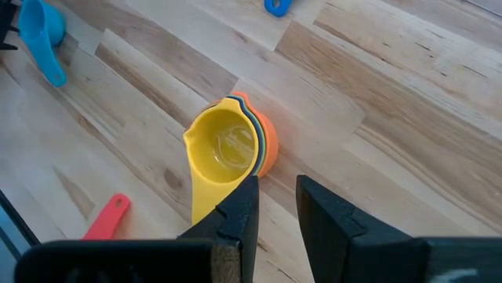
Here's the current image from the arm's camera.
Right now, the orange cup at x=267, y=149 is 12.0 cm from the gripper tips.
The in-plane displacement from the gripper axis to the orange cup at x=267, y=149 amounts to 0.1 cm left and 3.1 cm down.
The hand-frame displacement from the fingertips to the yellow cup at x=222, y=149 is 4.7 cm left, 4.8 cm down and 15.9 cm forward.
